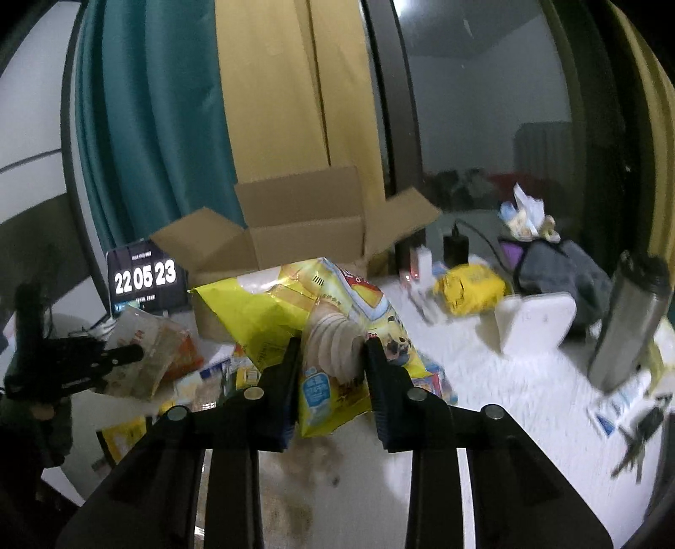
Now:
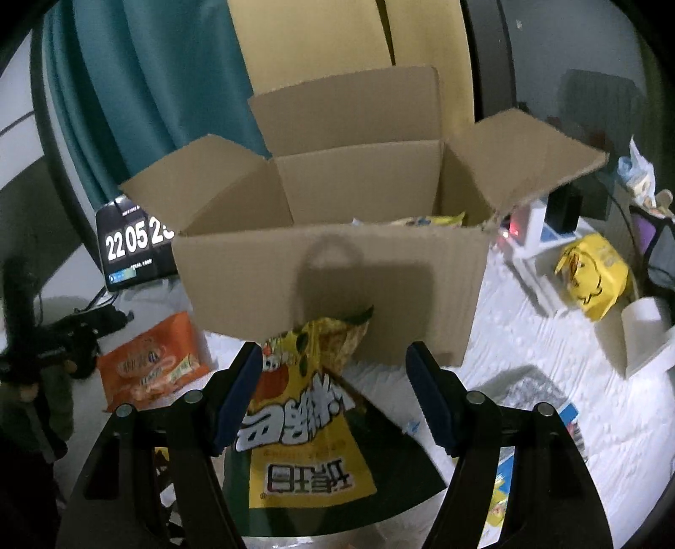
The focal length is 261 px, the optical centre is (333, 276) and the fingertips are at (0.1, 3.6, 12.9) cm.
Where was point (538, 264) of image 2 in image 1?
[427, 291]
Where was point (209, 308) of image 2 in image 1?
[215, 319]
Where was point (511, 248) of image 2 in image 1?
[410, 284]
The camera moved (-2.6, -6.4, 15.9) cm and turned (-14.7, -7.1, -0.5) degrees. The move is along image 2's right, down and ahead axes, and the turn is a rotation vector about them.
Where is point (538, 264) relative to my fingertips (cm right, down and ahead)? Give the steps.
Match in image 1: (427, 291)
Lens distortion: too large to triangulate
Depth by eye ≈ 23.7 cm
Right of the camera ≈ 24.1 cm
Down from the camera ≈ -1.4 cm
From the fingertips = (right, down, depth) − fingertips = (24.1, -1.4, 23.7) − (0.1, 3.6, 12.9) = (24.0, -5.0, 10.8) cm
If I closed now, would that point be between the fingertips? no
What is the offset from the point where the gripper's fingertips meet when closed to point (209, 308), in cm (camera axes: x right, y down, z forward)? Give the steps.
Match in image 1: (215, 319)
Lens distortion: small
Without the rotation = (215, 319) rotated by (14.7, 7.1, 0.5) degrees = (253, 250)
Shift in y = 250 − 308 = -58 px
Pixels from centre = 250 − 276 = -26 px
Depth = (focal length × move down − pixels from centre × move ahead) / shift = (261 × (-6.4) − (-26) × 15.9) / (-58) = (-1670.4 − (-413.4)) / (-58) = -1257 / (-58) = 21.7 cm
Right of the camera ≈ -11.3 cm
Down from the camera ≈ 2.9 cm
From the fingertips = (right, down, depth) − fingertips = (-11.3, 2.9, 21.7) − (0.1, 3.6, 12.9) = (-11.4, -0.7, 8.8) cm
If I closed now, would that point be between the fingertips? no
